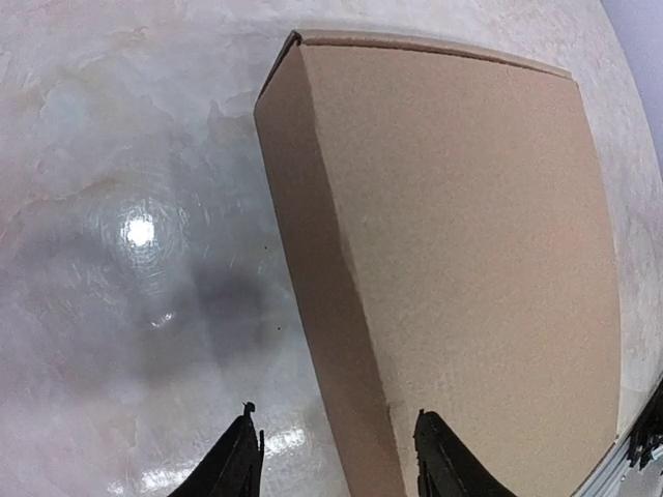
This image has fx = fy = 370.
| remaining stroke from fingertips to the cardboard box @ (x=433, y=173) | 54 mm |
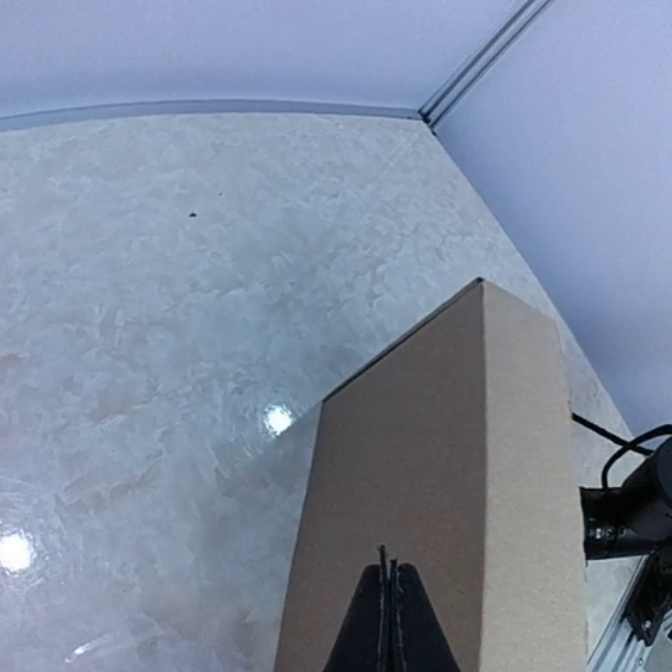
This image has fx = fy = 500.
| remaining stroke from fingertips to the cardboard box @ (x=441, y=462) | 113 mm |
